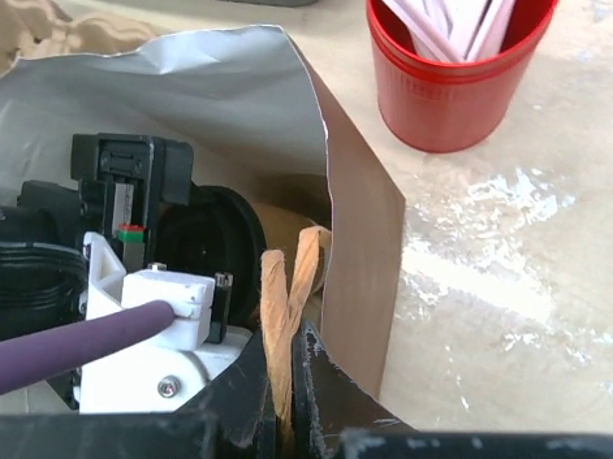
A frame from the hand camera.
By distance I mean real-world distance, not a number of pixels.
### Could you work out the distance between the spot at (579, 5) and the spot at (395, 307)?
approximately 28.4 cm

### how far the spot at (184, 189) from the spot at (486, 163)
approximately 30.2 cm

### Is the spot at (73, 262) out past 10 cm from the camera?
yes

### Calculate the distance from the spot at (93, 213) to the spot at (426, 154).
approximately 30.5 cm

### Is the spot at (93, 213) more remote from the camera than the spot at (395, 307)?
no

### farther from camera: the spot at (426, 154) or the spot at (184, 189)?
the spot at (426, 154)

